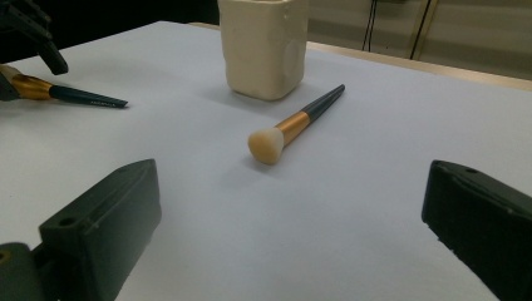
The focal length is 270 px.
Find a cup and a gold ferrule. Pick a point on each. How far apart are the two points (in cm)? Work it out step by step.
Cup: at (262, 24), depth ≈ 26.6 cm
Gold ferrule: at (31, 87), depth ≈ 32.4 cm
Offset in the image plane ≈ 28.1 cm
Depth offset = 32.4 − 26.6 = 5.8 cm
Straight-line distance = √(offset in the image plane² + depth offset²) = √(28.1² + 5.8²) = 28.7 cm
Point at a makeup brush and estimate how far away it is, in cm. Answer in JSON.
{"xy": [269, 141], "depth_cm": 22.4}
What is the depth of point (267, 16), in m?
0.260
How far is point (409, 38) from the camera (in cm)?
133.1
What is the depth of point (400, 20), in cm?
130.7
